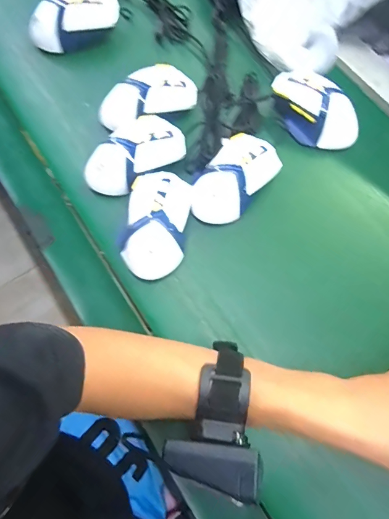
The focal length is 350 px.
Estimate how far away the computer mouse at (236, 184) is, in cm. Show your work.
Endpoints: (265, 140), (196, 219)
Physical span ~ 11.7 cm
Span in pixels = sqrt((265 - 196)**2 + (219 - 140)**2) = 105 px
Depth = focal length * physical span / span in pixels = 350 * 11.7 / 105 = 39.0 cm
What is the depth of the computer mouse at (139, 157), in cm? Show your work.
Endpoints: (87, 185), (177, 127)
Physical span ~ 12.4 cm
Span in pixels = sqrt((177 - 87)**2 + (185 - 127)**2) = 107 px
Depth = focal length * physical span / span in pixels = 350 * 12.4 / 107 = 40.6 cm
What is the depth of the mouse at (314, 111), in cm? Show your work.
Endpoints: (276, 110), (355, 110)
Physical span ~ 9.8 cm
Span in pixels = 355 - 276 = 79 px
Depth = focal length * physical span / span in pixels = 350 * 9.8 / 79 = 43.4 cm
